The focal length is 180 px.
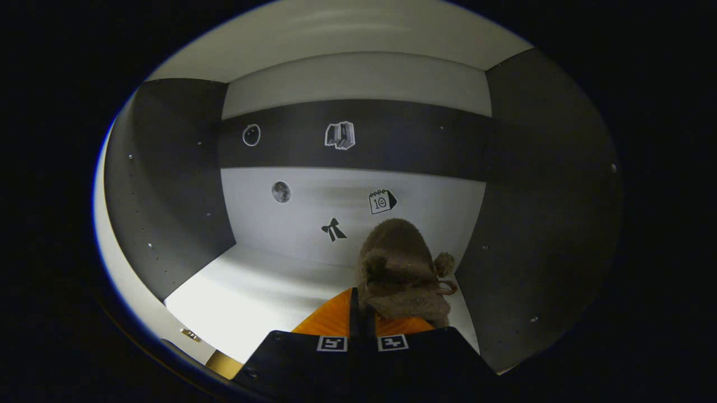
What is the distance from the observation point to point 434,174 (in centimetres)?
25.0

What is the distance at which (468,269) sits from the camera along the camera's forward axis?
0.252 metres

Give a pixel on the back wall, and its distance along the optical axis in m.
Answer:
(336, 195), 0.282 m

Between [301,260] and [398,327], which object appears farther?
[301,260]

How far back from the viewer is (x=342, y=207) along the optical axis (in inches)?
11.35

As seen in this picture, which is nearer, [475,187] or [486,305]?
[486,305]

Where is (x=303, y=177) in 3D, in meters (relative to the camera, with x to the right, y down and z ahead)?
(-0.093, -0.052, 0.279)

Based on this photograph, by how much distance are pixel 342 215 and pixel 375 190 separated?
7.3 centimetres

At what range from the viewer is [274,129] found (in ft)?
0.836

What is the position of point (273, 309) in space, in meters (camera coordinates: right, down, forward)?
(-0.130, 0.176, 0.200)

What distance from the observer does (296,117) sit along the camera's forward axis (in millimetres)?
244

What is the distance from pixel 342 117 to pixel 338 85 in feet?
0.218

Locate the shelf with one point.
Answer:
(252, 290)

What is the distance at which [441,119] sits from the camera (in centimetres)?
21.8

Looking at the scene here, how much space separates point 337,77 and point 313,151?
0.487 feet

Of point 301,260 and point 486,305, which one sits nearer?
point 486,305

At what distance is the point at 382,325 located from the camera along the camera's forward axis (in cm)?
8.0

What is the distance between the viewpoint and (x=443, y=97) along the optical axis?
0.203m

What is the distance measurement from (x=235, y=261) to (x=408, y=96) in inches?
18.64
